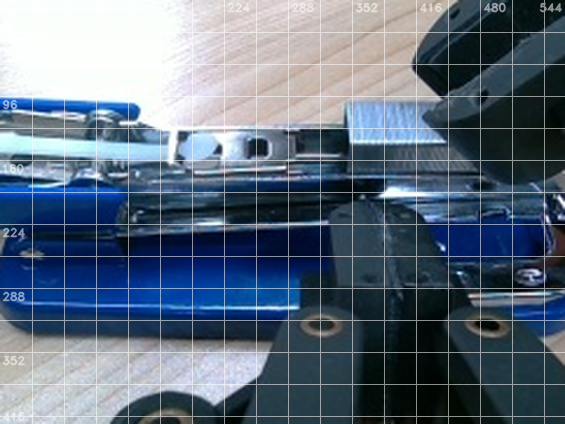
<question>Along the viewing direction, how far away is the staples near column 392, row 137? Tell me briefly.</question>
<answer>Roughly 9.0 cm.</answer>
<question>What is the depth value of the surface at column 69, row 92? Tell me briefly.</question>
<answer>15.9 cm or so.</answer>
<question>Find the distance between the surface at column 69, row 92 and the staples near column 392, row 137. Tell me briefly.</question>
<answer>About 11.0 cm.</answer>
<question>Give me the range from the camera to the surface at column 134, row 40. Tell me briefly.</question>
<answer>17.5 cm from the camera.</answer>
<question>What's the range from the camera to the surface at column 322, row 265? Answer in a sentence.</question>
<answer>I'd say 11.0 cm.</answer>
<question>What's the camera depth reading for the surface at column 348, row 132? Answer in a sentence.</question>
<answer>That's 9.4 cm.</answer>
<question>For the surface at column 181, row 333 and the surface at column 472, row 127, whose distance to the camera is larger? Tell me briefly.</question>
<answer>Looks like the surface at column 181, row 333.</answer>
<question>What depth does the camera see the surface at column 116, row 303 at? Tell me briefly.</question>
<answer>Close to 10.7 cm.</answer>
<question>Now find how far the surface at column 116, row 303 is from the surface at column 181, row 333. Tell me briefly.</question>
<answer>~1.5 cm</answer>
